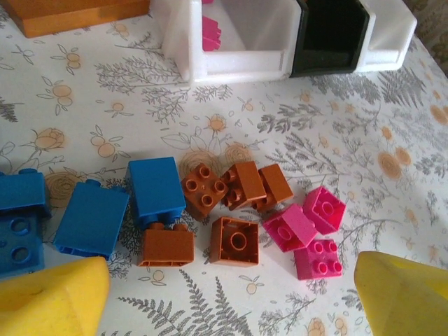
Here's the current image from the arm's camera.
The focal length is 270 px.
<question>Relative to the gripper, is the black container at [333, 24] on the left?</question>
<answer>Nope</answer>
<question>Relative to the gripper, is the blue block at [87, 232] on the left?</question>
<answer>Yep</answer>
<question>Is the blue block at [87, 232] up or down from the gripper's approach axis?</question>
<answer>Down</answer>
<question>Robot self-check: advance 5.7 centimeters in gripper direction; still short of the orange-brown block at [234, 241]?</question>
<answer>Yep</answer>
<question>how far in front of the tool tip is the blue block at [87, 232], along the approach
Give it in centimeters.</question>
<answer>5.4 centimeters</answer>
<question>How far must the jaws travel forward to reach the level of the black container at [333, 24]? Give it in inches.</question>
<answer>13.2 inches</answer>
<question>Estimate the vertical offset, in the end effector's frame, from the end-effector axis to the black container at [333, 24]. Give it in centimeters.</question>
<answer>Up: 8.7 centimeters</answer>
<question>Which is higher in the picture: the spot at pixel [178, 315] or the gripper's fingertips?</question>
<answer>The gripper's fingertips</answer>
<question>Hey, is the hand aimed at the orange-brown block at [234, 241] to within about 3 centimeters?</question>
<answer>Nope</answer>
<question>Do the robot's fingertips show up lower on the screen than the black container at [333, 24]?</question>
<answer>Yep</answer>
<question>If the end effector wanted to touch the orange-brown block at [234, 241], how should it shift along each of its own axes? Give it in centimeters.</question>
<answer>Right: 0.4 centimeters; down: 6.8 centimeters; forward: 9.2 centimeters</answer>
